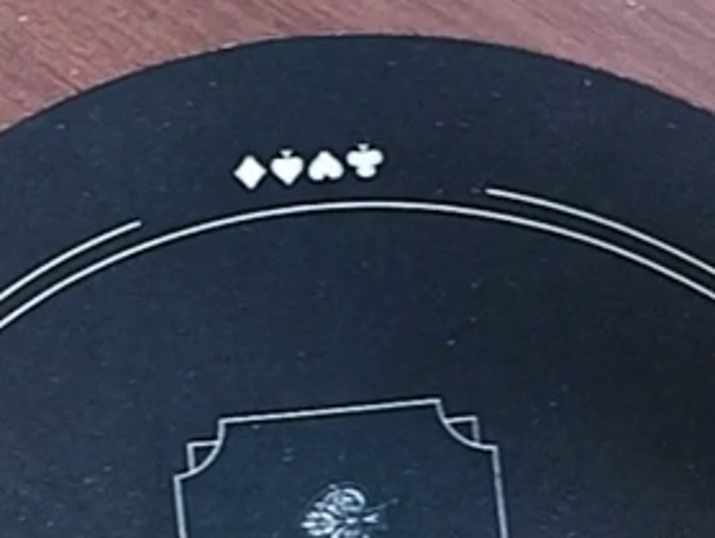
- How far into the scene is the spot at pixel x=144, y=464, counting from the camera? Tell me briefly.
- Maybe 22.9 centimetres.
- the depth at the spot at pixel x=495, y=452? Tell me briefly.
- Roughly 22.7 centimetres from the viewpoint.
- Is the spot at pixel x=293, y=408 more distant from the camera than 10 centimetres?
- Yes.
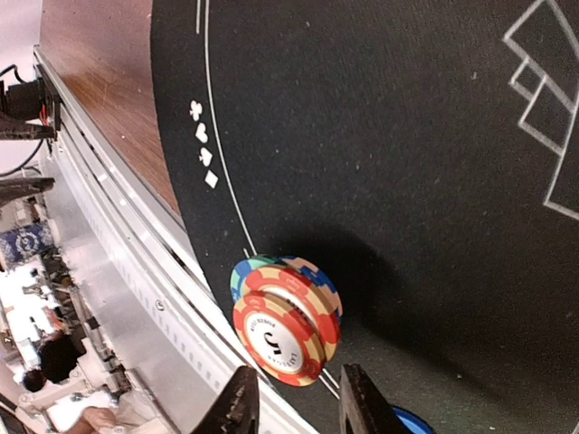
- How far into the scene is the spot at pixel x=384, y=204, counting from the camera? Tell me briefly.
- Maybe 9.0 centimetres.
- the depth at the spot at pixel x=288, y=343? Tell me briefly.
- Roughly 9.6 centimetres from the viewpoint.
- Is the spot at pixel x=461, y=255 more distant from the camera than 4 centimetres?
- Yes.
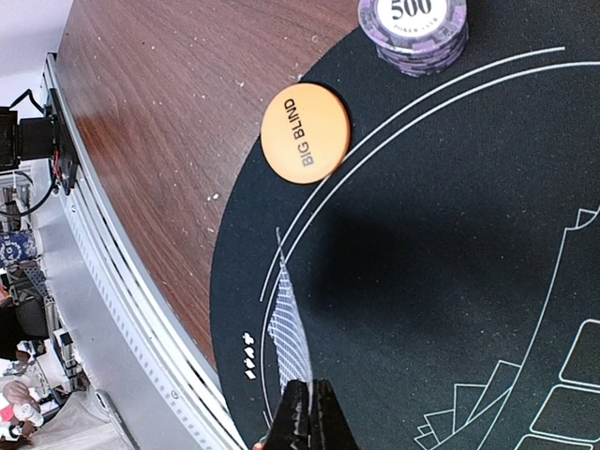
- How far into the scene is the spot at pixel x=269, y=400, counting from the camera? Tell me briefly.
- Maybe 20.6 centimetres.
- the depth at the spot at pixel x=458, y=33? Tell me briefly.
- Roughly 8.8 centimetres from the viewpoint.
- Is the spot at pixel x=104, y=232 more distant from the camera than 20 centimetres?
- Yes.
